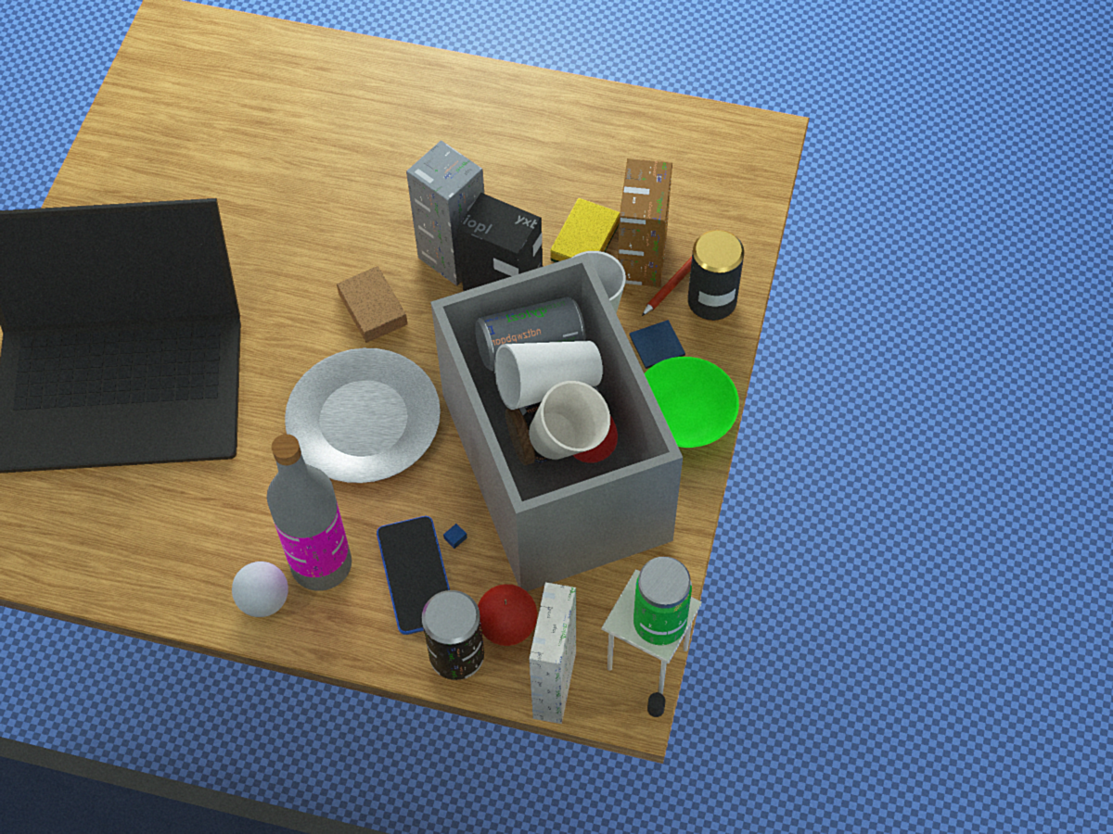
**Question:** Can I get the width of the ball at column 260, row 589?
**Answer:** Approx. 0.06 metres.

